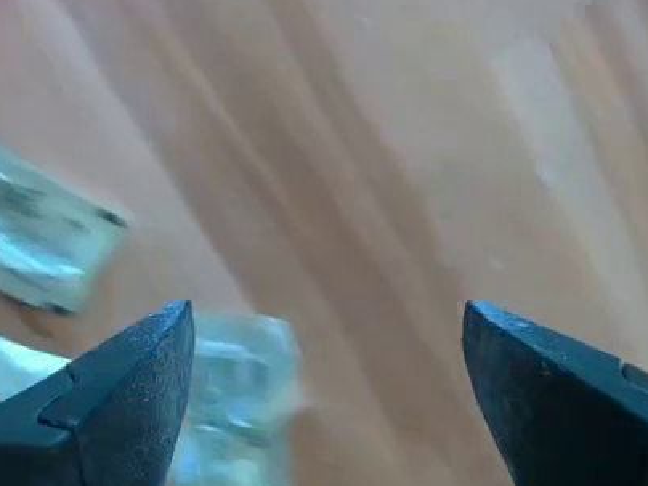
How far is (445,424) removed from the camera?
0.510 feet

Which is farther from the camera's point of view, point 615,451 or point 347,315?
point 347,315

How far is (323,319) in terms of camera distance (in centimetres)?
14.6

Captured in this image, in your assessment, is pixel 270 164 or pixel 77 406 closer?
pixel 77 406

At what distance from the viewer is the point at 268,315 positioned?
144 mm

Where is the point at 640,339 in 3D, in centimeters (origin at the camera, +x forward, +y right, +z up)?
(16.1, 9.3, -2.8)

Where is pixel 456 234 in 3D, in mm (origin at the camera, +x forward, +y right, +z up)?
(149, 36, 2)

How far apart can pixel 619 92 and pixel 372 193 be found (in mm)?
75

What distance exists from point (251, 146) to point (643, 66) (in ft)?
0.37

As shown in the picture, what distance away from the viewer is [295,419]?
149 mm

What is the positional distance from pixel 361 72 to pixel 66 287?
96 mm

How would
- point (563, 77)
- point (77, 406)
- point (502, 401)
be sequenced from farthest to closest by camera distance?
point (563, 77) > point (502, 401) > point (77, 406)

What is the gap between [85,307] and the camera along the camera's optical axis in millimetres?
136

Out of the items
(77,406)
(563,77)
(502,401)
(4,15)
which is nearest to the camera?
(77,406)

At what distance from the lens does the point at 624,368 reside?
0.08 m

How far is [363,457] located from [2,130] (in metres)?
0.13

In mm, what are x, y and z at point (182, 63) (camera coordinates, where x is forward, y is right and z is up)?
(133, -37, 47)

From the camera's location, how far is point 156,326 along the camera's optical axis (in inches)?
3.59

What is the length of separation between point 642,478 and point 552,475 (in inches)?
0.73

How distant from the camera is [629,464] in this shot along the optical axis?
0.217 ft

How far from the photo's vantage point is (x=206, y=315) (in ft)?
0.46

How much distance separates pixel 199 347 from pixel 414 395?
6.3 centimetres
